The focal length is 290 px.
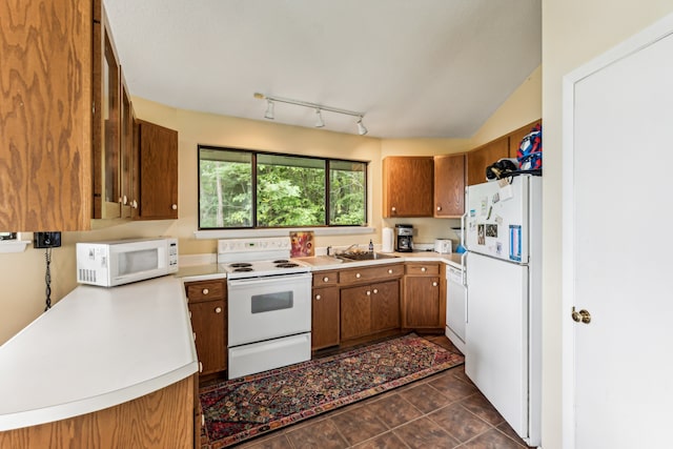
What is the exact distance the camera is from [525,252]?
1719mm

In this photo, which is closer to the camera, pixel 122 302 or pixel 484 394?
pixel 122 302

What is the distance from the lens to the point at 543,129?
160cm

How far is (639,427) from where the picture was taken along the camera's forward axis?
111cm

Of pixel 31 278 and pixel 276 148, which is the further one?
pixel 276 148

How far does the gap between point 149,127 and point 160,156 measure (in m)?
0.22

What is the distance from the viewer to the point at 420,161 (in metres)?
3.72

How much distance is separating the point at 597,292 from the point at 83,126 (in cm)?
202

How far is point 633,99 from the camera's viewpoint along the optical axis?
1129 mm

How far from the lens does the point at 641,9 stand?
1.09 meters

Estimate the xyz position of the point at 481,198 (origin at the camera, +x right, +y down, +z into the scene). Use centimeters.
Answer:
(108, -20, 218)

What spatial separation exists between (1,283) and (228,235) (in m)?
1.56

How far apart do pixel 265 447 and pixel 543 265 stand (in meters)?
1.92

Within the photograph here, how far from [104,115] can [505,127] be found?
3.48 meters

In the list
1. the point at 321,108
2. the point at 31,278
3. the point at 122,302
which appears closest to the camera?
the point at 122,302

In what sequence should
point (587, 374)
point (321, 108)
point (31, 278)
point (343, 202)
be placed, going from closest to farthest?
point (587, 374) → point (31, 278) → point (321, 108) → point (343, 202)

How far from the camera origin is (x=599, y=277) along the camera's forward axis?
127 cm

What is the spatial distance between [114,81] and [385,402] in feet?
8.23

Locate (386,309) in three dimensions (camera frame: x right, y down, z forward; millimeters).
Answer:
(554, 945, 3252)

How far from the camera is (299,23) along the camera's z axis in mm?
1900

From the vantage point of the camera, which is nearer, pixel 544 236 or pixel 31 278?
pixel 544 236

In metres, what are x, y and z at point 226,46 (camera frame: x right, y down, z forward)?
(-0.77, -1.25, 2.05)

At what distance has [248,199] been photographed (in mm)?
3191
